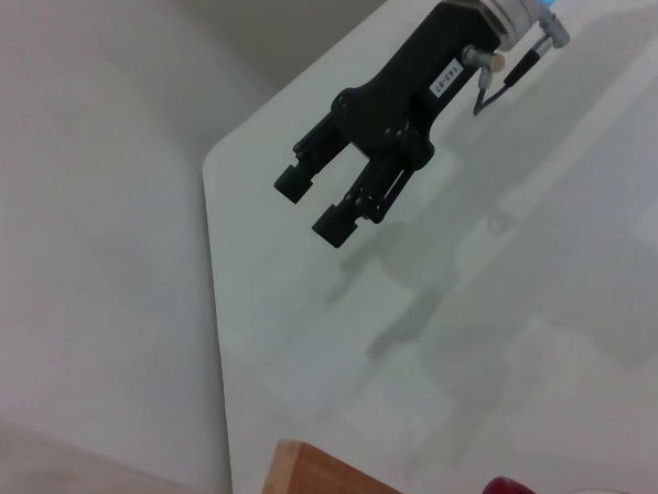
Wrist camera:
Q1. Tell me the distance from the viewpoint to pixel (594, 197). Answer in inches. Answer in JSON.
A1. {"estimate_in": 15}

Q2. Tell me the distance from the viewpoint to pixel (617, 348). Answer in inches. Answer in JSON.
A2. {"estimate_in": 13}

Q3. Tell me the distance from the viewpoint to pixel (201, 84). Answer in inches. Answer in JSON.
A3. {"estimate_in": 34}

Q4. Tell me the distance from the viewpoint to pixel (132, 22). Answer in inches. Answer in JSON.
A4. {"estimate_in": 31}

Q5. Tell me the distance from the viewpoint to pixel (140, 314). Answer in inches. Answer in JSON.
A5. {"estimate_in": 21}

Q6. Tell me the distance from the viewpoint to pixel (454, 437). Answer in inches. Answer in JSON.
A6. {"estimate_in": 14}

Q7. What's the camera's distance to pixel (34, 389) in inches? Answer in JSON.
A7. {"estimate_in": 16}

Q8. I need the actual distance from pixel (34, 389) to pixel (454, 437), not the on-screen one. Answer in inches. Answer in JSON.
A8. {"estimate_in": 10}

